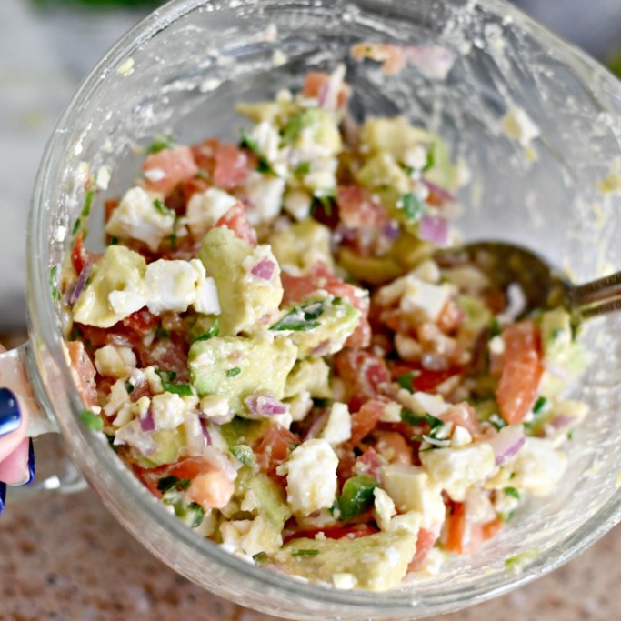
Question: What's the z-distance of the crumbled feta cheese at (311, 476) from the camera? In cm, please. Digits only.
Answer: 31.7

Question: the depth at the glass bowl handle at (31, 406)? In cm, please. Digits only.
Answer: 30.9

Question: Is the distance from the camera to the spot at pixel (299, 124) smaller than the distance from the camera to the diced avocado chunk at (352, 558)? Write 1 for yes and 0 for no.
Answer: 0

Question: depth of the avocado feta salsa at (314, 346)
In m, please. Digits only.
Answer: 0.336

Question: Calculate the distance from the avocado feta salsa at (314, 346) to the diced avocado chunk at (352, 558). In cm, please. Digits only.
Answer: 5.4

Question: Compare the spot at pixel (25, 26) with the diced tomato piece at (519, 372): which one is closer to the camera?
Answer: diced tomato piece at (519, 372)

